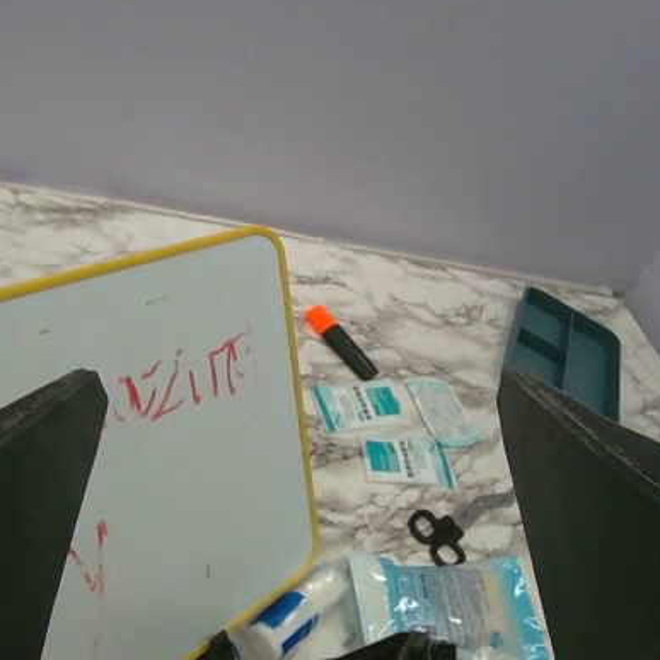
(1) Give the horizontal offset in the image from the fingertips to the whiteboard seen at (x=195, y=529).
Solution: 0.083 meters left
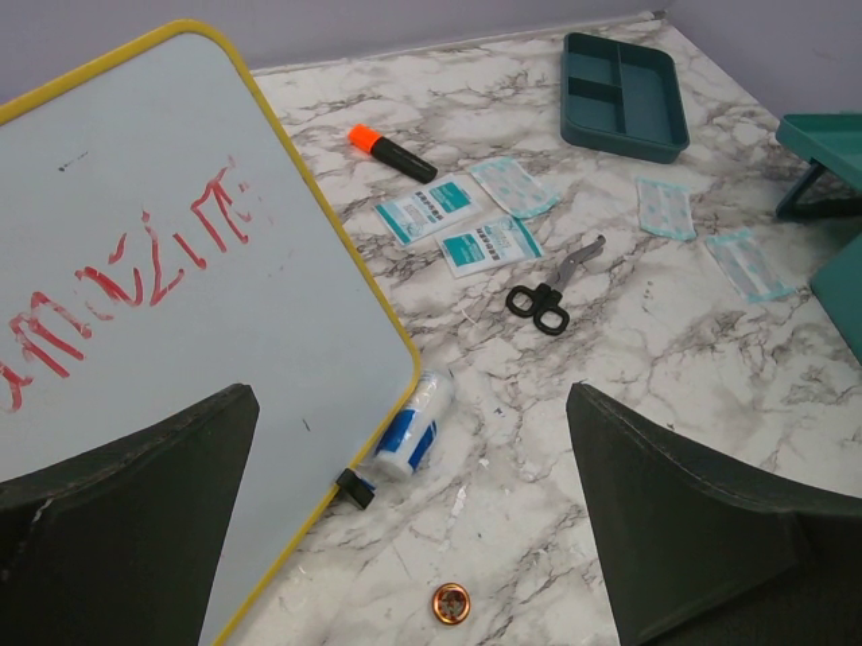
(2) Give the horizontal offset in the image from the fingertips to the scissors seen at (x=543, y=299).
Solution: 0.110 meters right
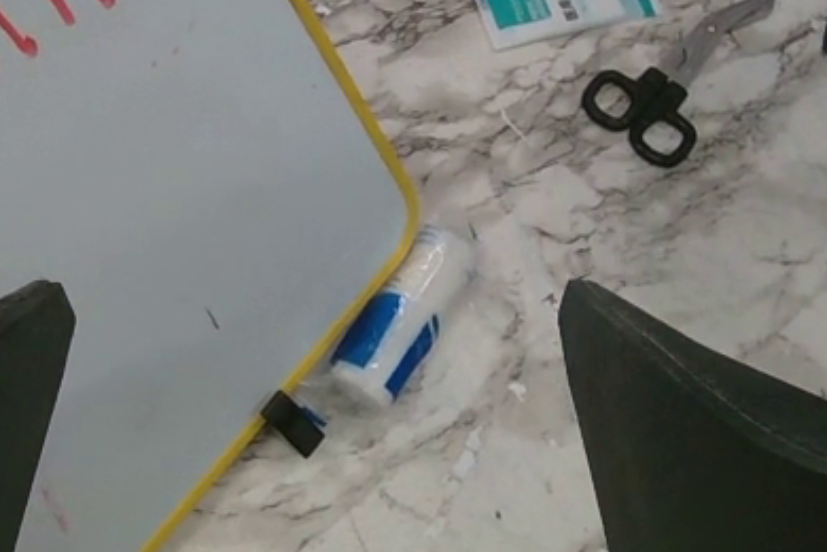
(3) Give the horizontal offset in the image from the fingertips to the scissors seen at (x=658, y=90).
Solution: 0.169 meters right
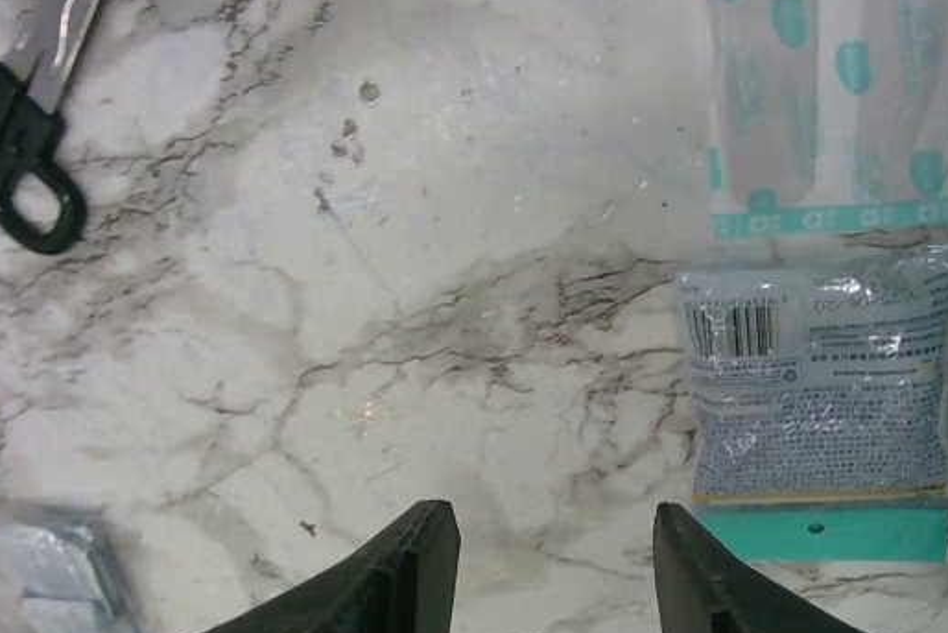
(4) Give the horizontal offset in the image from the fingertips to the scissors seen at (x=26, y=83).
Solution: 0.160 meters left
